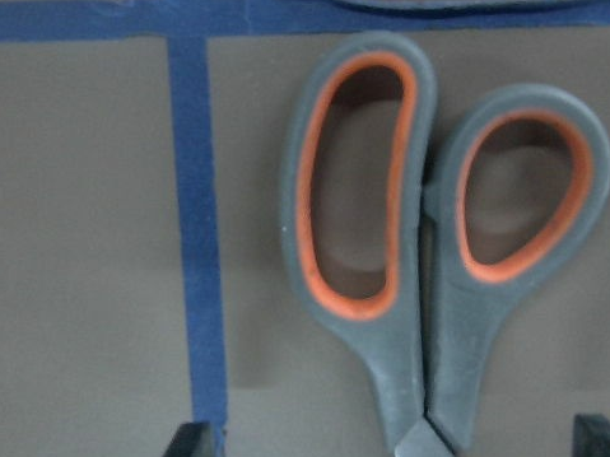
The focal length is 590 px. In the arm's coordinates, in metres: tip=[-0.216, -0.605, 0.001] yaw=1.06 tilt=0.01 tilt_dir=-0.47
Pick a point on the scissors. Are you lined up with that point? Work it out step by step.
Scissors: pixel (425, 339)
Going straight down, the gripper lands at: (389, 433)
Gap right in the image ≈ 0.010 m
Gap up in the image ≈ 0.027 m
Image right, in the arm's axes = (cos(yaw), sin(yaw)) = (cos(1.06), sin(1.06)) = (0.489, 0.872)
Image up, in the arm's axes = (-sin(yaw), cos(yaw)) = (-0.872, 0.489)
Move = gap right × image right + gap up × image up = 0.010 × (0.489, 0.872) + 0.027 × (-0.872, 0.489) = (-0.019, 0.022) m
New position = tip + move = (-0.216, -0.605) + (-0.019, 0.022) = (-0.235, -0.583) m
Distance to move = √((-0.019)² + 0.022²) = 0.029 m
Lined up (within 0.02 m)? 0.029 ≥ 0.02, so no
